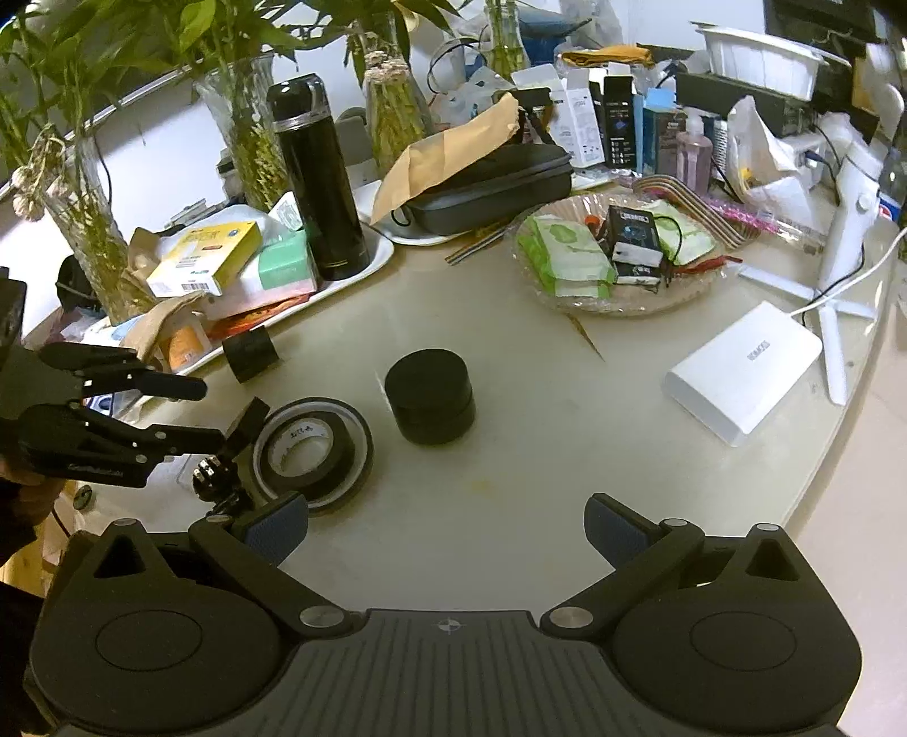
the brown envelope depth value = 42.1 centimeters
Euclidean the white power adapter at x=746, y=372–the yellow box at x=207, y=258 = 50.9 centimeters
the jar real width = 5.5 centimeters
